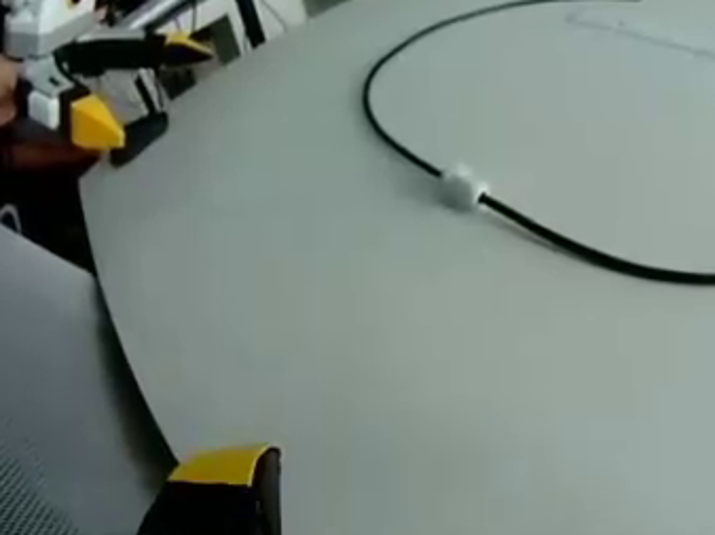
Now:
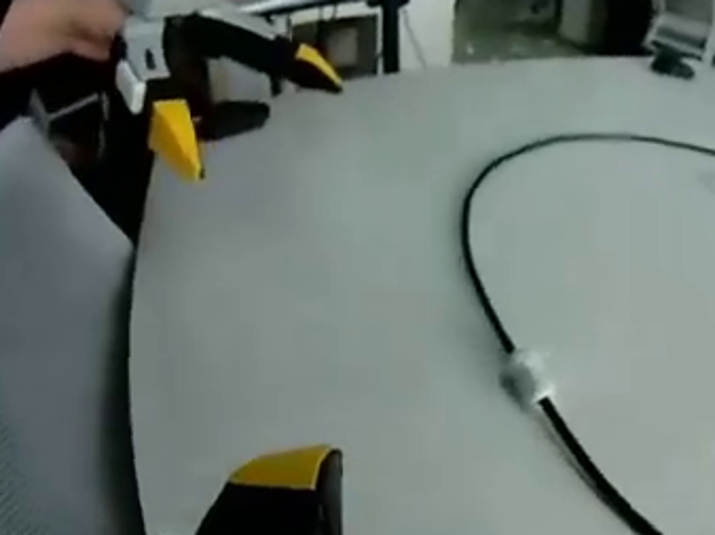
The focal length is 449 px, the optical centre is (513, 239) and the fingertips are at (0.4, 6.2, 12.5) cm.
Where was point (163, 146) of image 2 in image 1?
[89, 135]
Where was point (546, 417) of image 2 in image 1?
[492, 210]
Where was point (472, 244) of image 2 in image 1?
[380, 121]
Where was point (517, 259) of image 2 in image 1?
[423, 117]
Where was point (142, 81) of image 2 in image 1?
[54, 97]
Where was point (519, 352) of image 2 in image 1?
[447, 171]
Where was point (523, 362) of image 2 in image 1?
[453, 175]
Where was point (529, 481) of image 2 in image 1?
[497, 261]
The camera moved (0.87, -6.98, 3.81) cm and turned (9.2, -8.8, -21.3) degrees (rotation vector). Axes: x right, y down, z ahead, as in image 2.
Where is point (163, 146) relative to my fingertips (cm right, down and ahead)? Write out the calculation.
Same point in image 1: (89, 135)
Lens distortion: too large to triangulate
Depth by eye ≈ 17.6 cm
Right of the camera ≈ -18.1 cm
Down from the camera ≈ -4.8 cm
Offset = (right, down, depth) - fingertips = (-18.1, -4.8, 17.6) - (0.4, 6.2, 12.5) = (-18.5, -11.0, 5.1) cm
Between the fingers? no
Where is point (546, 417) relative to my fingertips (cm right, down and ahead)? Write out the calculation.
Same point in image 1: (492, 210)
Lens distortion: too large to triangulate
Depth by eye ≈ 23.8 cm
Right of the camera ≈ 1.9 cm
Down from the camera ≈ 10.0 cm
Offset = (right, down, depth) - fingertips = (1.9, 10.0, 23.8) - (0.4, 6.2, 12.5) = (1.5, 3.8, 11.3) cm
Between the fingers? no
